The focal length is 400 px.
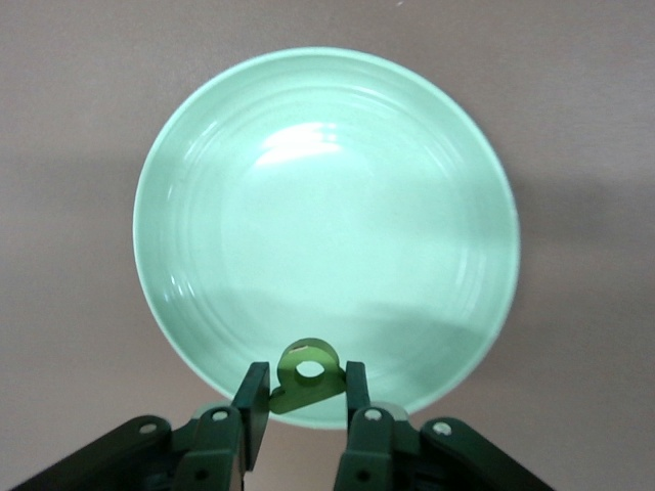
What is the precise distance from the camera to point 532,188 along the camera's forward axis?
0.205 metres

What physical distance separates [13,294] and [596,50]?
373 millimetres

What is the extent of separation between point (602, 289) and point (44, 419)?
384 mm

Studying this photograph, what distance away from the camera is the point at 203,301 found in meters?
0.239

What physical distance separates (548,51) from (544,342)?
6.02 inches

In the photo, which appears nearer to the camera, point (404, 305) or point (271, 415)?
point (404, 305)

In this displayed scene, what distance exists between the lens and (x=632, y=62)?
0.185m

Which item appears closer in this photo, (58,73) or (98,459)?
(98,459)

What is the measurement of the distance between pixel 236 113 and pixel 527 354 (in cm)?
21.0

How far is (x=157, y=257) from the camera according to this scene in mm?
225

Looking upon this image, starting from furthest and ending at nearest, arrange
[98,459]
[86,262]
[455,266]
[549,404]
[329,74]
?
[86,262], [549,404], [455,266], [329,74], [98,459]

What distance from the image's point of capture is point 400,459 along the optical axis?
107mm

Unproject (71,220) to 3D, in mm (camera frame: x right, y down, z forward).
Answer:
(-164, -19, 249)

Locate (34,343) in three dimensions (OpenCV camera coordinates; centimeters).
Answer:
(-20.9, 6.6, 27.7)

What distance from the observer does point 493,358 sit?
0.231 meters

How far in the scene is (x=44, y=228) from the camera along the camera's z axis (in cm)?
25.3

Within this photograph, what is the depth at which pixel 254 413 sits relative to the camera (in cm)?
13.1
